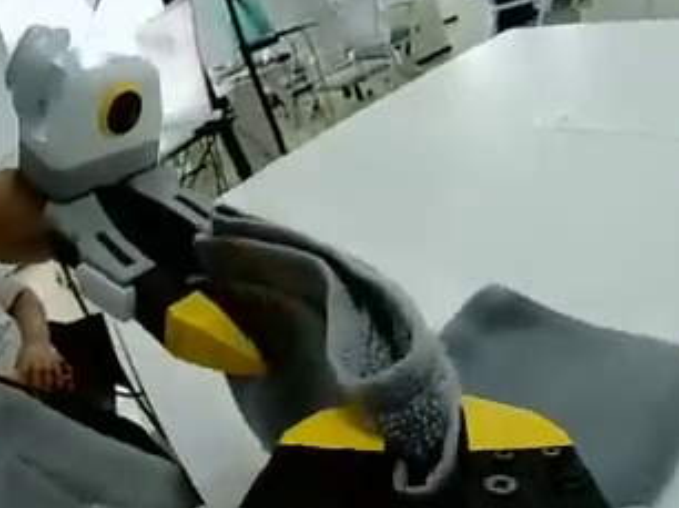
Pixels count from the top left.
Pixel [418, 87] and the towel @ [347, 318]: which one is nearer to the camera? towel @ [347, 318]
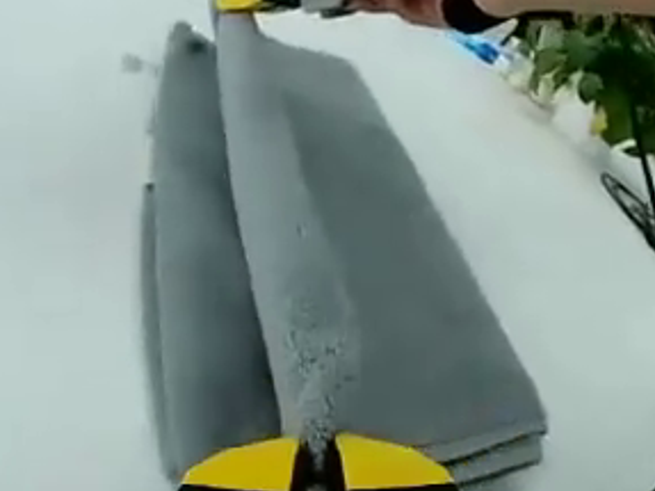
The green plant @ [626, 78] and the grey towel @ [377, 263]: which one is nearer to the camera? grey towel
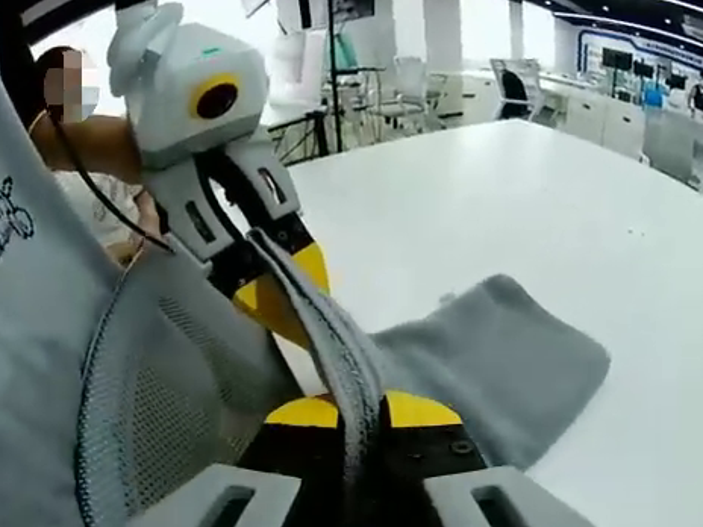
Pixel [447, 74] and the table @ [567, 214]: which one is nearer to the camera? table @ [567, 214]
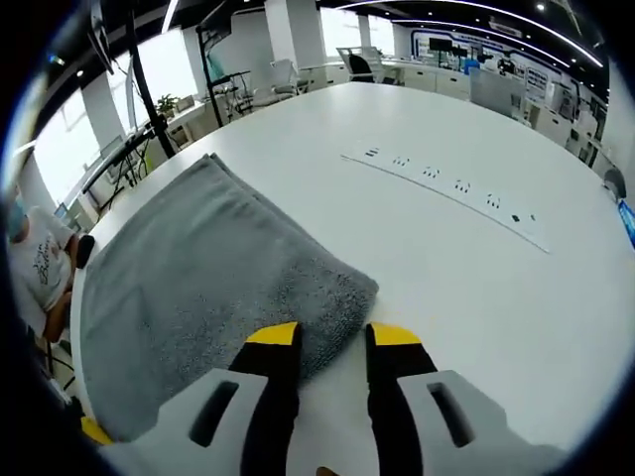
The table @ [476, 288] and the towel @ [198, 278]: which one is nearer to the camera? table
